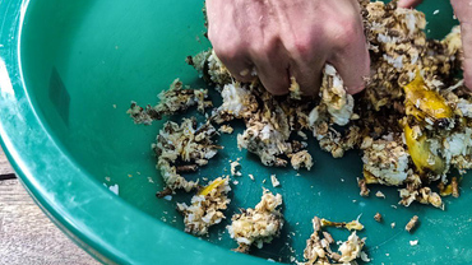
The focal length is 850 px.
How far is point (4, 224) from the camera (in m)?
0.59
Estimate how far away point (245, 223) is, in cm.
54.6
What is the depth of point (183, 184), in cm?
57.3
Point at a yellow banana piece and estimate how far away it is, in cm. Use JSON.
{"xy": [426, 103], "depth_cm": 55.2}
